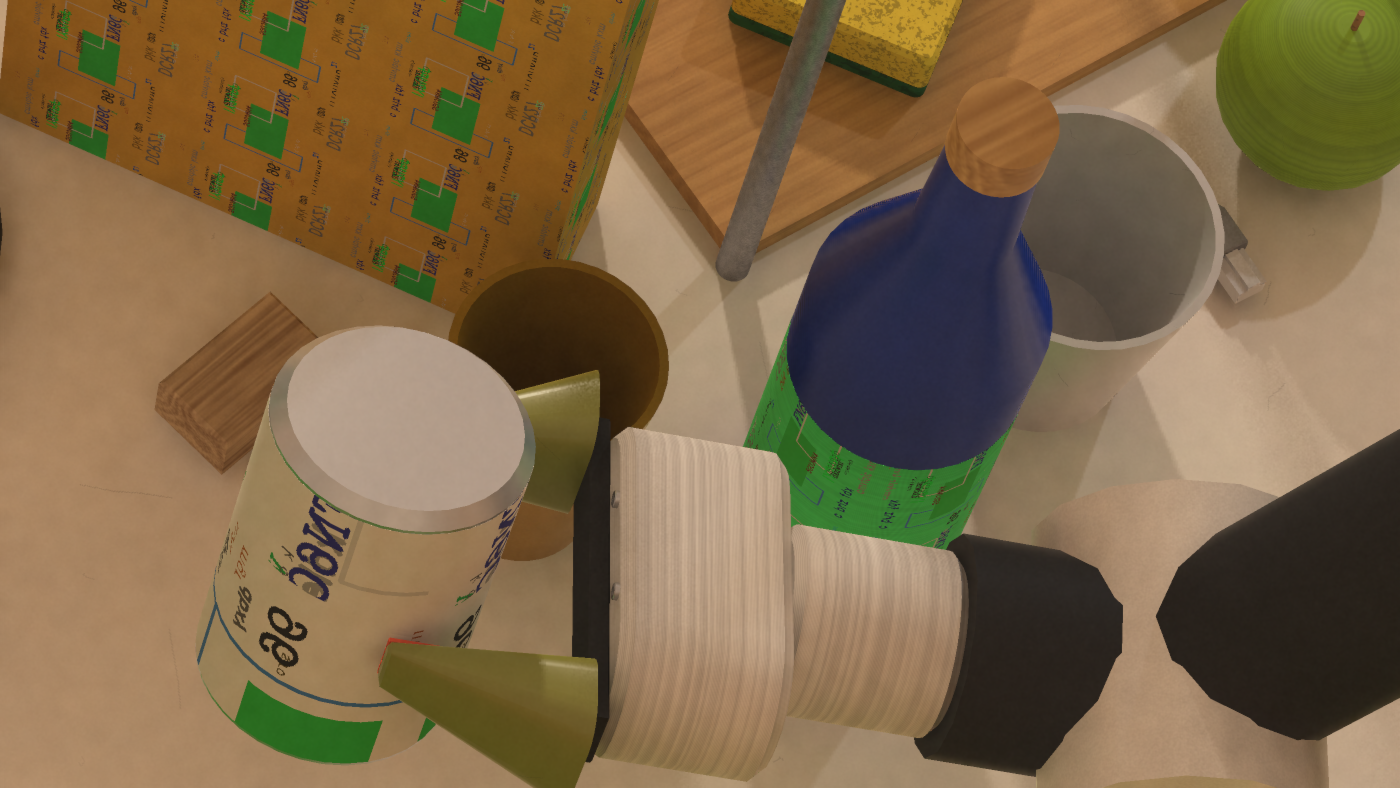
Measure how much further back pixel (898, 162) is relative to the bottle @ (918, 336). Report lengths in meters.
Approx. 0.26 metres
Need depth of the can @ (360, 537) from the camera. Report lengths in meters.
Approx. 1.49 metres
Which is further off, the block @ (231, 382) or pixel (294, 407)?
The block @ (231, 382)
